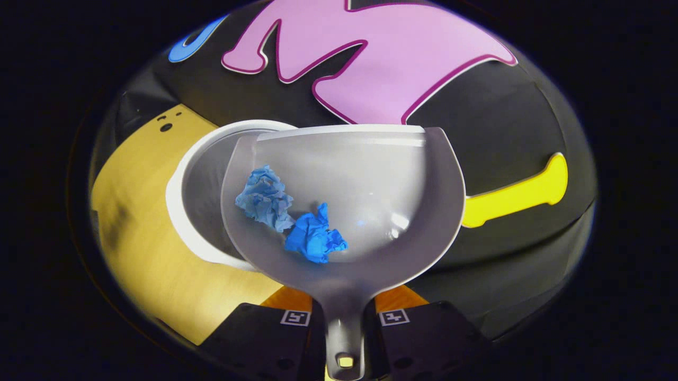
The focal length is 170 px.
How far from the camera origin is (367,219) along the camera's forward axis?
0.450 feet

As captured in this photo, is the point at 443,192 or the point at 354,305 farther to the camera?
the point at 443,192

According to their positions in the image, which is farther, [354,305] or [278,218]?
[278,218]

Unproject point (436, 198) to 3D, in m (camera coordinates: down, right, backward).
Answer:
(0.003, 0.080, -0.125)

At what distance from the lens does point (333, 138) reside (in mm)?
139

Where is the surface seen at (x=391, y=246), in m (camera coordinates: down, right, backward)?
(0.048, 0.043, -0.129)

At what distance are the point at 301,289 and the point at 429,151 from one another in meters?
0.163

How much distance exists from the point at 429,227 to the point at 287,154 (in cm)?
14.0

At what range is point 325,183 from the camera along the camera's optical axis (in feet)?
0.468

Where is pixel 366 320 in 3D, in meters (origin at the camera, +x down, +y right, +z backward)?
(0.077, 0.014, -0.065)

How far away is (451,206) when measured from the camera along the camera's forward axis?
0.356 ft

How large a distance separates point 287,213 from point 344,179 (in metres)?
0.058

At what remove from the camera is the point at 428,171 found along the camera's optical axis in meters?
0.135

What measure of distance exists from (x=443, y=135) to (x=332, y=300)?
0.565 feet

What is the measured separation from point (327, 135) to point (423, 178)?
0.094 m

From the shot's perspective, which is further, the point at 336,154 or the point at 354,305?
the point at 336,154

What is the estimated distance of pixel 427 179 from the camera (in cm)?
13.5

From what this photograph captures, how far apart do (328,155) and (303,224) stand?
0.069 metres

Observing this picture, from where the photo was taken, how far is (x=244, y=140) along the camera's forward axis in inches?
5.43

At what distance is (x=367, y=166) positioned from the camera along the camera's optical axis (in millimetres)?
141

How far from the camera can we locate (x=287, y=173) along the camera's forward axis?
0.146 meters
